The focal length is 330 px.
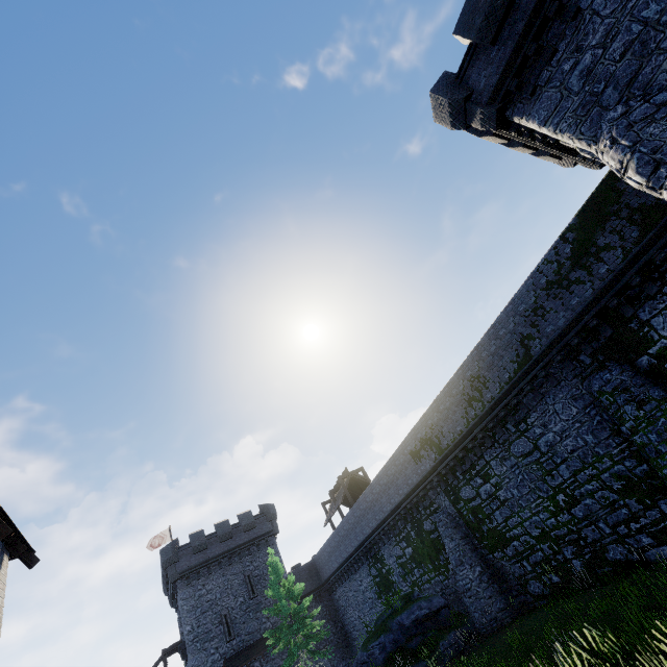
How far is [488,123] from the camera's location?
12781mm

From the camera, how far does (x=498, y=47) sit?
1184 cm

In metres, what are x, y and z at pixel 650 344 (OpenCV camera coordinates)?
(11.43, 0.39, 12.01)

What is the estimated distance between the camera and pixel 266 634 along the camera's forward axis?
2492 centimetres

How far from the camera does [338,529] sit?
32125mm

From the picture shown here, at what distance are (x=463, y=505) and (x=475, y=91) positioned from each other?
20.9m

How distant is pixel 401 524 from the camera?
81.5 ft

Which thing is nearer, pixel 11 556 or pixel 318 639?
pixel 11 556

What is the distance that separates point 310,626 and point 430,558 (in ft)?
37.8

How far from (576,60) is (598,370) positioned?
10881 mm

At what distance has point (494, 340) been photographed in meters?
16.5

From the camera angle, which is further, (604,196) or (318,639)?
(318,639)

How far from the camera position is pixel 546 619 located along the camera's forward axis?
45.1 feet

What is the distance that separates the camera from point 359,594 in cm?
3116

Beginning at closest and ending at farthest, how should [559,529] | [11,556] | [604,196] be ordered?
[11,556] → [604,196] → [559,529]

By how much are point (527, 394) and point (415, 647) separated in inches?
597

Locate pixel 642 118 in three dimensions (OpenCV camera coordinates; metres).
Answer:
(8.36, -5.82, 9.02)

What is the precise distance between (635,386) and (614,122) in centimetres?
873

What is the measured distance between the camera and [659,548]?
1245 cm

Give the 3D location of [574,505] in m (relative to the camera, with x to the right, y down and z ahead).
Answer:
(10.65, 7.61, 14.72)

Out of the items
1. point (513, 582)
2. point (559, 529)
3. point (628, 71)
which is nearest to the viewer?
point (628, 71)

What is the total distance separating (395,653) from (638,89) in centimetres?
2685

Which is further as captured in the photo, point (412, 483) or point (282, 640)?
point (282, 640)
